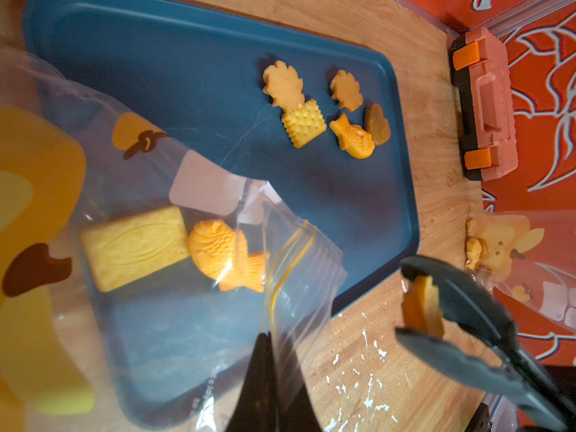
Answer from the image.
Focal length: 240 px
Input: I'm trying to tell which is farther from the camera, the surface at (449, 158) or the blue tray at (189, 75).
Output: The surface at (449, 158).
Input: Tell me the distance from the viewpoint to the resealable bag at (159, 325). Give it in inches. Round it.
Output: The camera is 6 inches from the resealable bag at (159, 325).
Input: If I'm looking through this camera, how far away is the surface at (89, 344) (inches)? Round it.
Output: About 6 inches.
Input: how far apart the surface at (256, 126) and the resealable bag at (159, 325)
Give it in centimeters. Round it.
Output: Best guess: 16 centimeters.
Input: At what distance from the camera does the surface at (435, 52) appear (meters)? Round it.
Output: About 0.46 meters.
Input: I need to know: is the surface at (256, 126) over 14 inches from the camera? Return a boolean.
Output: False
